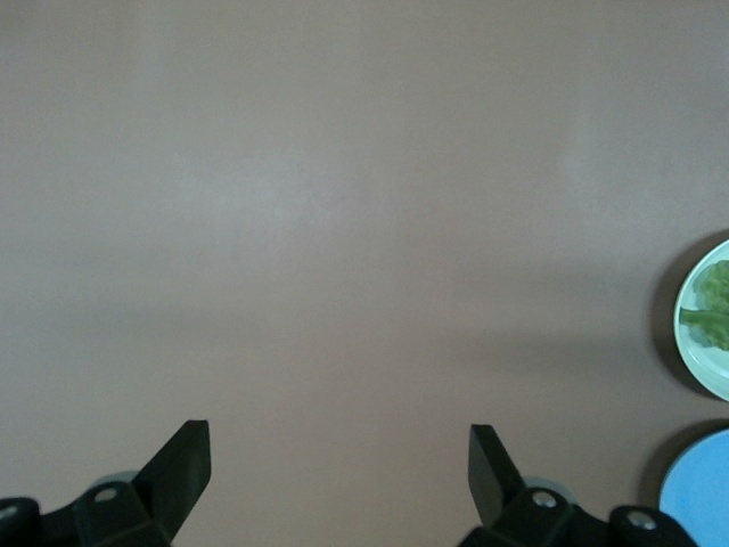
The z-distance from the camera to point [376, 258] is 20.7in.
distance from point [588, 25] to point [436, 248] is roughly 11.6in
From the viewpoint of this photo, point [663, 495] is 19.7in away.
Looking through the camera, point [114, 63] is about 21.3in away.
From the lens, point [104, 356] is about 22.6in away.
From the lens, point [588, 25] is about 18.9in away.
